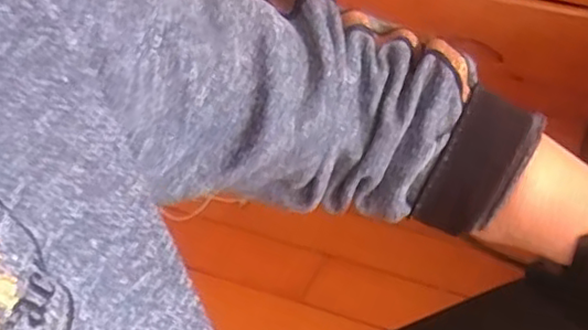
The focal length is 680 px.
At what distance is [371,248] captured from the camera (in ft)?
3.536

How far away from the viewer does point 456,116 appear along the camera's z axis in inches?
13.71

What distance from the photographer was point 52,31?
20.6cm

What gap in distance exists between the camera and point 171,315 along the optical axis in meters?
0.256

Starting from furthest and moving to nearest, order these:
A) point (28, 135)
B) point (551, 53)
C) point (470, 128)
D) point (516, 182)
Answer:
point (551, 53) → point (470, 128) → point (516, 182) → point (28, 135)

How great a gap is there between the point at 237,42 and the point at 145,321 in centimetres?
10.6

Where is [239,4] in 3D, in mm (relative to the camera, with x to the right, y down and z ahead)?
(-21, -64, 279)

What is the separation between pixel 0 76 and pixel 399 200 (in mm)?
209

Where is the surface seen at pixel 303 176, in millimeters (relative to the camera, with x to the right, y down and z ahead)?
(6, 5, 346)

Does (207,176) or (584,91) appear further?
(584,91)

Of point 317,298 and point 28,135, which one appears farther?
point 317,298

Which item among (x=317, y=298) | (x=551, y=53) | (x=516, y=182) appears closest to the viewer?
(x=516, y=182)

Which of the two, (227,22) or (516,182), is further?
(516,182)

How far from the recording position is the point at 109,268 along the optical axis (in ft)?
0.784

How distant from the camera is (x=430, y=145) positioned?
0.339 meters

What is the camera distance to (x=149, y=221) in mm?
239

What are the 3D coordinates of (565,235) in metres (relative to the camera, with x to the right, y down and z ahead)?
(0.141, 0.038, 0.342)

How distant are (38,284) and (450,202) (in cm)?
23.4

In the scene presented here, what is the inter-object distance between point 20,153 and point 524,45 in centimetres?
73.5

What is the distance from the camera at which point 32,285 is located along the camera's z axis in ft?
0.680

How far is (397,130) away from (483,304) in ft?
0.694

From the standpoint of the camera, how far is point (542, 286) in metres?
0.393
